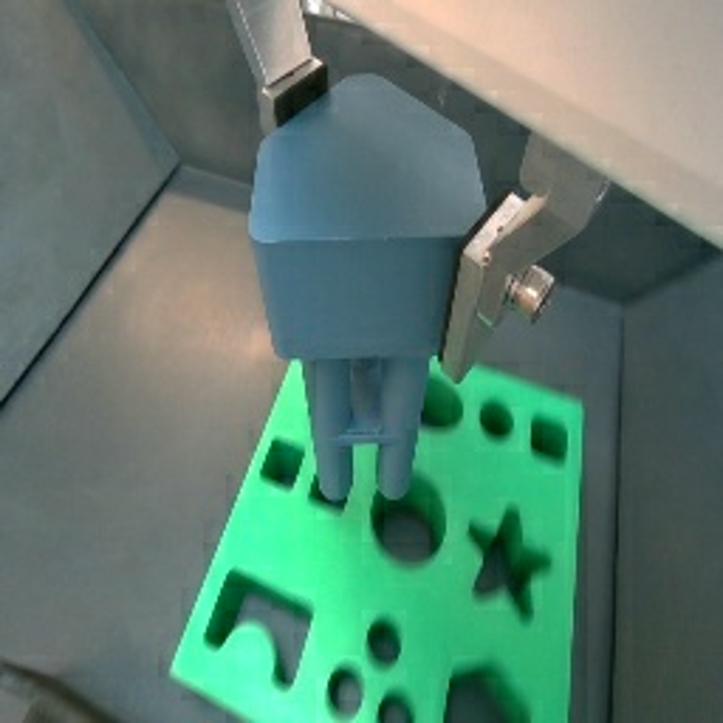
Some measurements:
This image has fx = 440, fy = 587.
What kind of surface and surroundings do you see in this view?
The view shows a smooth dark grey surface enclosed by grey walls, like the inside of a bin.
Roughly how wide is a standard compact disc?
A standard compact disc is about 12 centimetres across.
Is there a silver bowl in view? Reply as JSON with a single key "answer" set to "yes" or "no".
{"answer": "no"}
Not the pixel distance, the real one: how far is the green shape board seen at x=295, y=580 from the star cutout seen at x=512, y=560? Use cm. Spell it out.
sixteen centimetres
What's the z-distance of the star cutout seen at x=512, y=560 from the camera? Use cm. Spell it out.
thirty-two centimetres
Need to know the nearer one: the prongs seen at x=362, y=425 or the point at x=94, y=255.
the prongs seen at x=362, y=425
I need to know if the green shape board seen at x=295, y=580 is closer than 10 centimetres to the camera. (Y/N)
N
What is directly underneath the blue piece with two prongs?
A green board with cutouts of various shapes is underneath it.
